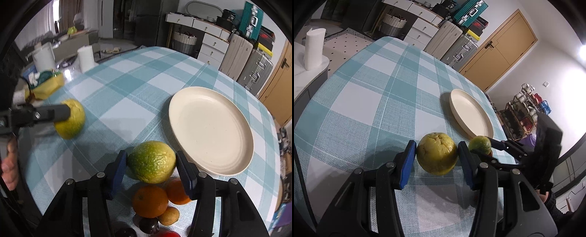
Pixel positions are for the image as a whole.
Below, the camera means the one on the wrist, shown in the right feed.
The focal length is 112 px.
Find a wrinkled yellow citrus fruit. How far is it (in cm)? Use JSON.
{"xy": [437, 154], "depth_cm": 10.2}
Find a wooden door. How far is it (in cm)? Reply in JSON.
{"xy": [500, 55], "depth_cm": 218.1}
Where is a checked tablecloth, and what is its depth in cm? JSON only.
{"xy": [376, 102], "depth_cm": 20.3}
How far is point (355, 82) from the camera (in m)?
0.192
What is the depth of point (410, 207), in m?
0.122
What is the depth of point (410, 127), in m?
0.222
